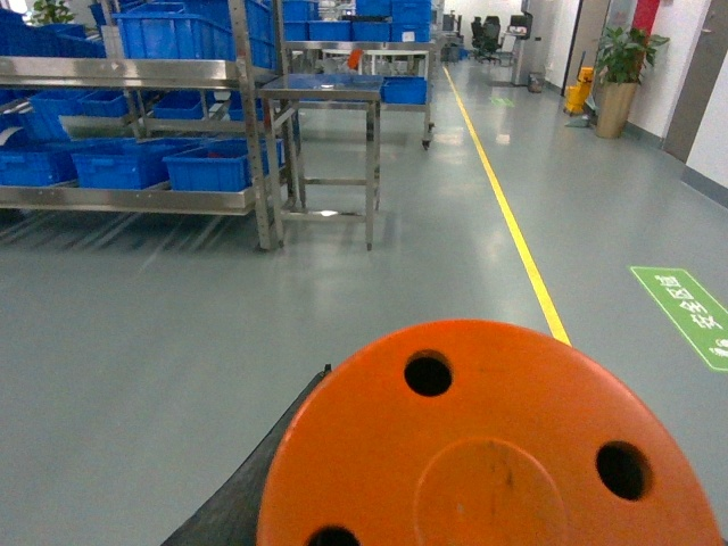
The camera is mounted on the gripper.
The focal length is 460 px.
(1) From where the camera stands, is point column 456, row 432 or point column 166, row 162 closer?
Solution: Point column 456, row 432.
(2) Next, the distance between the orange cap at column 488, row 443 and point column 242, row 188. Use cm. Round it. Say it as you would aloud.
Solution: Two hundred twenty-three centimetres.
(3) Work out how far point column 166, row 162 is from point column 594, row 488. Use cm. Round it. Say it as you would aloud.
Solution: Two hundred thirty-two centimetres.
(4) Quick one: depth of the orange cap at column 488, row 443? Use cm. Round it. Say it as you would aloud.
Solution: Seven centimetres.
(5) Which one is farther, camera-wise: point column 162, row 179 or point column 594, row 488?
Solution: Point column 162, row 179.
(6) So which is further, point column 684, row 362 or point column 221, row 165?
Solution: Point column 221, row 165.
